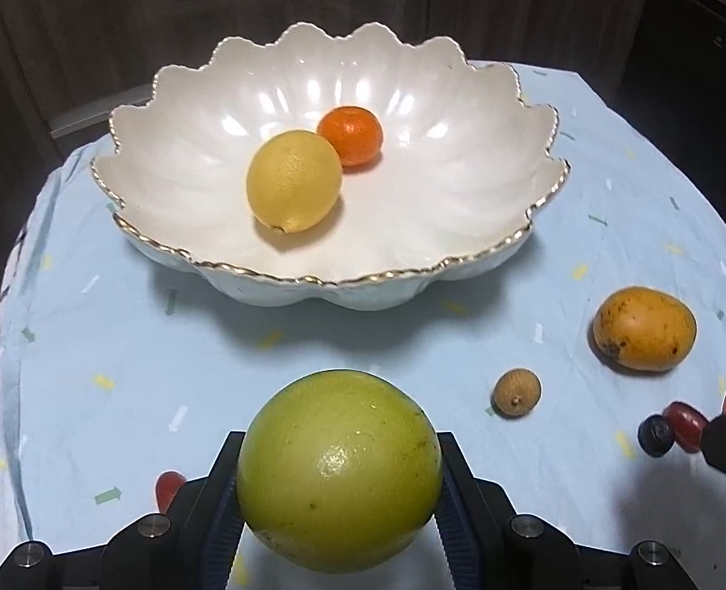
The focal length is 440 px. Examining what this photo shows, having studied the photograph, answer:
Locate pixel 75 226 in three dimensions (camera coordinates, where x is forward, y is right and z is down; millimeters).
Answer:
(268, -206, -54)

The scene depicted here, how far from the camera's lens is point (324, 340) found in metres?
0.223

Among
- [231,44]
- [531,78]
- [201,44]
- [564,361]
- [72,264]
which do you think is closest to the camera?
[564,361]

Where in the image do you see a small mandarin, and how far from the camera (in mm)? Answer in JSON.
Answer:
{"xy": [350, 135], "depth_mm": 276}

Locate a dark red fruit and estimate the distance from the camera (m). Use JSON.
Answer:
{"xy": [684, 421], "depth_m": 0.182}

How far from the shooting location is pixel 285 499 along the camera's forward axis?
7.8cm

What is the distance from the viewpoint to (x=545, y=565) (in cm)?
6.0

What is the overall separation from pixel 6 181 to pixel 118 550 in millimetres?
753

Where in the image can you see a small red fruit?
[169, 486]

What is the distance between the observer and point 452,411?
0.202m

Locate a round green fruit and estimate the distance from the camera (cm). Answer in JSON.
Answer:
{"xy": [338, 469], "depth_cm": 8.0}

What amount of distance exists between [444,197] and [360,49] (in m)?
0.160

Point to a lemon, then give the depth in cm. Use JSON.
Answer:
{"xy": [293, 180], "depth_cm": 22.5}

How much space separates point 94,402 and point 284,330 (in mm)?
108

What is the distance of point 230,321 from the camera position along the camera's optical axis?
0.227 metres

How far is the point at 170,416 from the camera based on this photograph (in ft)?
0.632

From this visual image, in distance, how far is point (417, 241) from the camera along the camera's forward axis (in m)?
0.259

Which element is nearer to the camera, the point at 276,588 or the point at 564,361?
the point at 276,588

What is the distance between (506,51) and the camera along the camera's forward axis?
0.639 meters

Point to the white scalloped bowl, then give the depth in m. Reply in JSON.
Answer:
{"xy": [460, 266], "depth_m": 0.188}

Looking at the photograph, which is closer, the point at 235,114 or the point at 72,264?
the point at 72,264

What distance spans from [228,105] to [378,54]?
5.12 inches

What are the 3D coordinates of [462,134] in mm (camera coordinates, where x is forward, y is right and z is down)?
(311, 75, -121)
